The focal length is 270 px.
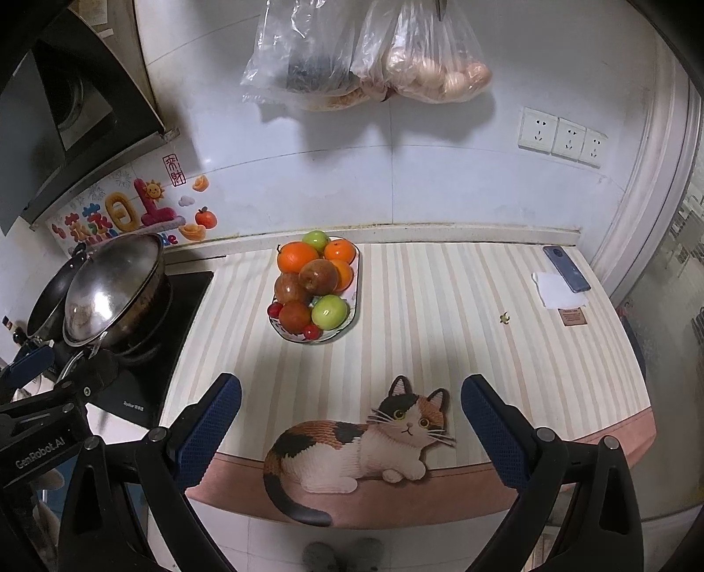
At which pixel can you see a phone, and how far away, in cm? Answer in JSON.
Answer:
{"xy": [566, 274], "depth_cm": 49.8}

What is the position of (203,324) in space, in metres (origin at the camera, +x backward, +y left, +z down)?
(-0.514, 0.310, 0.054)

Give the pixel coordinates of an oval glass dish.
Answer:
(355, 264)

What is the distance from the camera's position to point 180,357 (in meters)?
0.463

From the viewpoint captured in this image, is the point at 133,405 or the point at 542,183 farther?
the point at 542,183

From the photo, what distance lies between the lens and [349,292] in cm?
50.9

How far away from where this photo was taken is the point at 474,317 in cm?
46.6

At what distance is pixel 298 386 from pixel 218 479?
20.7 cm

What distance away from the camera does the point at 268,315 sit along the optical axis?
46.9 centimetres

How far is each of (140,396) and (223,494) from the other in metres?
0.272

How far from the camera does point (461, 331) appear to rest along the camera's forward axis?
45.2 cm

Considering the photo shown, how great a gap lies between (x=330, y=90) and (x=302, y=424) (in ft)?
1.603

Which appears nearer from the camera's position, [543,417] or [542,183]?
[543,417]

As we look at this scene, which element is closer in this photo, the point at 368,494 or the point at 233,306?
the point at 368,494

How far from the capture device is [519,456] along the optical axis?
0.204 ft

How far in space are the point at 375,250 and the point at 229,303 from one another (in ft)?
1.130

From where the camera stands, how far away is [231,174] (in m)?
0.491

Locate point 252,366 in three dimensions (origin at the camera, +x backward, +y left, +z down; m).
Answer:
(-0.444, 0.171, 0.119)

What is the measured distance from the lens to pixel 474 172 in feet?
1.555
